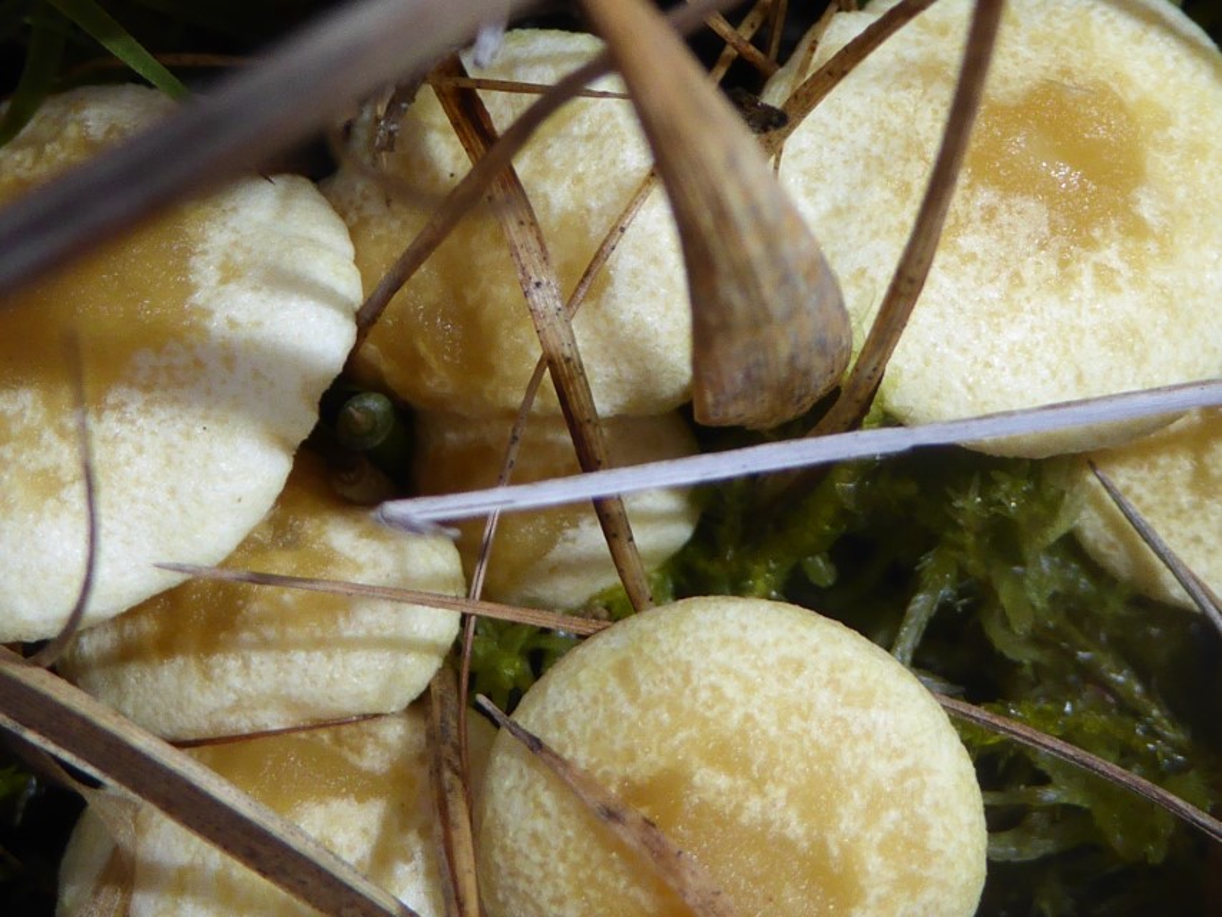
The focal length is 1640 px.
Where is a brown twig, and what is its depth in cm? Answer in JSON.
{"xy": [547, 327], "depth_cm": 11.0}
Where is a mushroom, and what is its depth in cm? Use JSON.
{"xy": [278, 629], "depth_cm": 11.3}
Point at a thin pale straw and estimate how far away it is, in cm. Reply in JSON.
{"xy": [800, 453], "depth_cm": 9.8}
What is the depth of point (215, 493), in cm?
10.7
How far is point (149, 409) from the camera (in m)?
0.106
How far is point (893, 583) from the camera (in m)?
0.131
